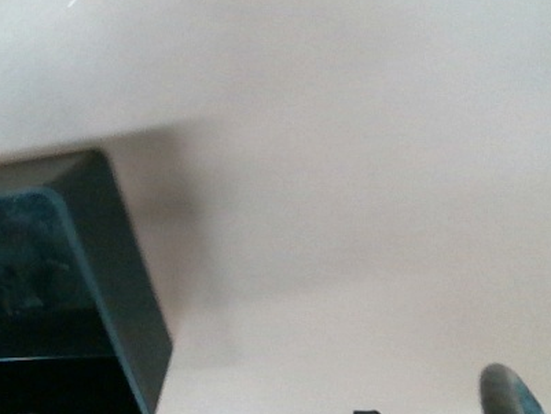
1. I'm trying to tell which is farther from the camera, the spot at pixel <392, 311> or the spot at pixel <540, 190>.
the spot at pixel <392, 311>
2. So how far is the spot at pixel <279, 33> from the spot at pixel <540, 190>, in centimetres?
22.7 centimetres
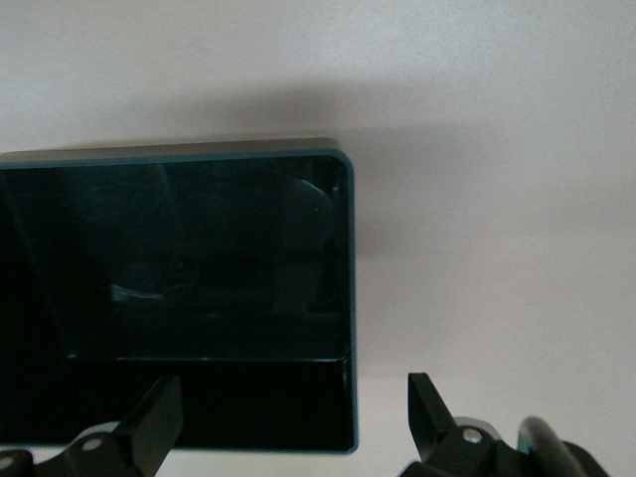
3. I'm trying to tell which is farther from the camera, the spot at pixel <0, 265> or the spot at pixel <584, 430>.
the spot at pixel <584, 430>
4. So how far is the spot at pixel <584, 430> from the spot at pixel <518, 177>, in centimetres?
29.7 centimetres
